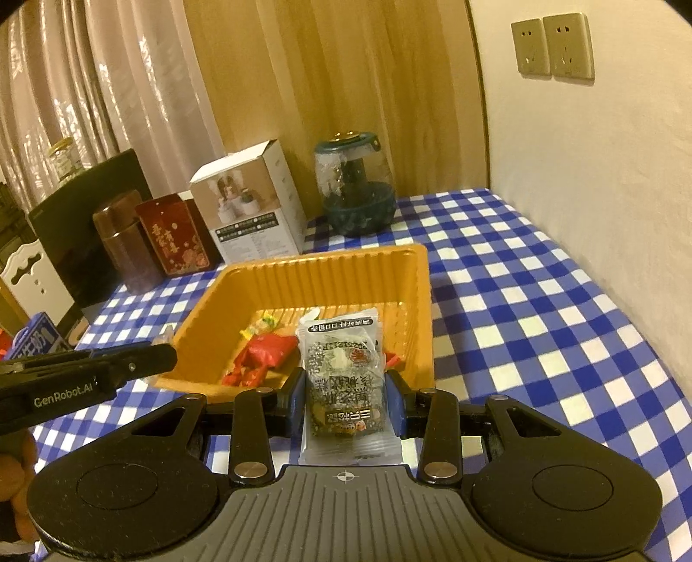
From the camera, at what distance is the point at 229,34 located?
1.314 feet

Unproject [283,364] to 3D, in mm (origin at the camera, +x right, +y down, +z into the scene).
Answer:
(-66, 69, 336)

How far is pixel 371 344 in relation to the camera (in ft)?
0.48

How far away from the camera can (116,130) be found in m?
1.11

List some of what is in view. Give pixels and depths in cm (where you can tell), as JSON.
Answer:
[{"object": "blue-white checked tablecloth", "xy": [541, 329], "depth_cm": 30.4}, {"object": "grey printed nut-mix pouch", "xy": [344, 375], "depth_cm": 13.9}, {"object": "blue carton", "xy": [32, 341]}]

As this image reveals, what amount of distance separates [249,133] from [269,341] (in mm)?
408

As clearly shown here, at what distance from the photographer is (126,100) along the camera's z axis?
106.6 centimetres

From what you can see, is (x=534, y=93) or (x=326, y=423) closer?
(x=326, y=423)

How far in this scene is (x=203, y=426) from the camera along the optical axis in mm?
79

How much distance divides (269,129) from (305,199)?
0.513 ft

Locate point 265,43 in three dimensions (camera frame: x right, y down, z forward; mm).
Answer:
(-141, -447, 423)

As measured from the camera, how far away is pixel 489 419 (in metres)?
0.08

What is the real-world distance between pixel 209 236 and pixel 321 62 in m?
0.38

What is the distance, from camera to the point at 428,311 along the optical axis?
27.5cm

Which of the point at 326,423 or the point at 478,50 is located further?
the point at 478,50

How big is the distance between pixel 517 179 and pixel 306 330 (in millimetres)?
516

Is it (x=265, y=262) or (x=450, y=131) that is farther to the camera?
(x=450, y=131)

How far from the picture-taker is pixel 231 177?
441 millimetres
